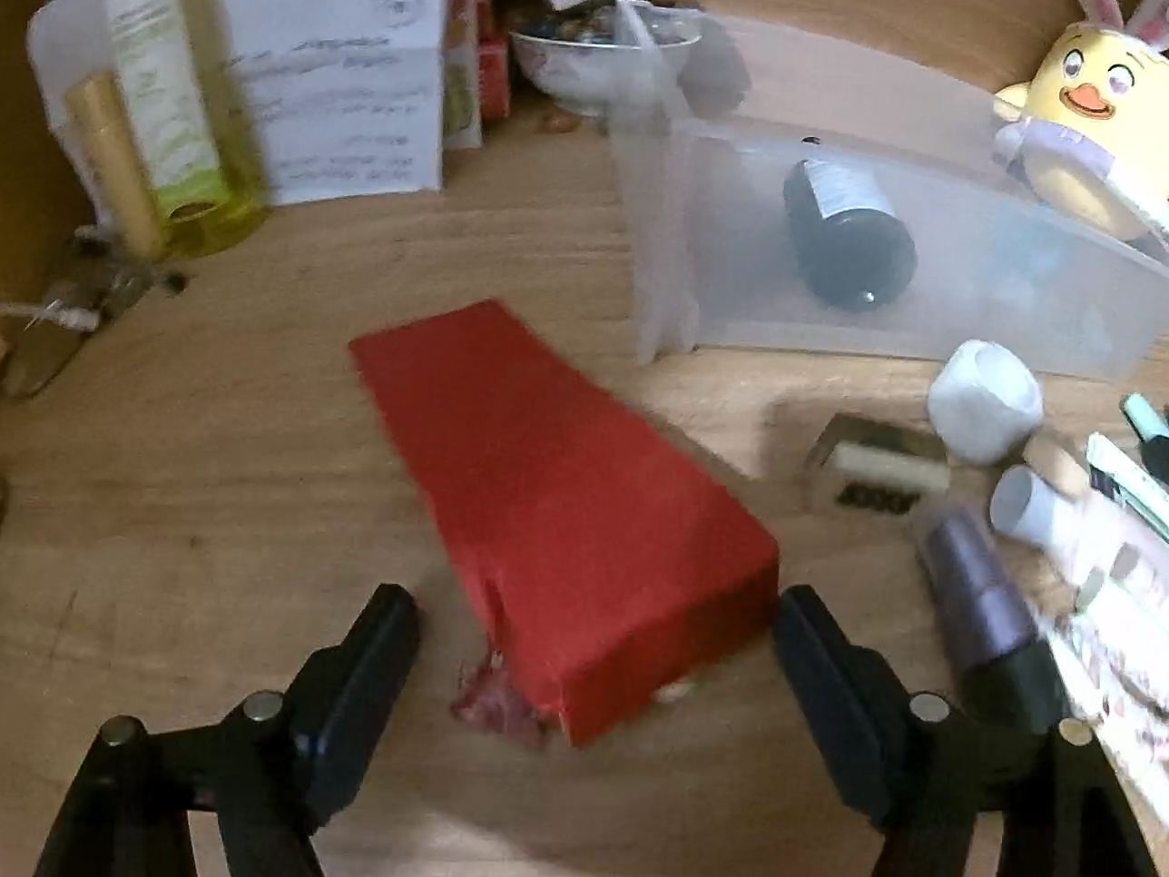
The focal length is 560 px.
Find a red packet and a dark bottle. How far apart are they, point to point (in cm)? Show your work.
Red packet: at (607, 567), depth ≈ 10.9 cm
Dark bottle: at (855, 252), depth ≈ 13.5 cm
Offset across the image ≈ 10.4 cm
Depth offset = 13.5 - 10.9 = 2.6 cm
Distance = sqrt(offset across the image^2 + depth offset^2) = sqrt(10.4^2 + 2.6^2) = 10.7 cm
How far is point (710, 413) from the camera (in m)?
0.158
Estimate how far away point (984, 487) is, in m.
0.149
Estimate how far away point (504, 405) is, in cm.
14.4
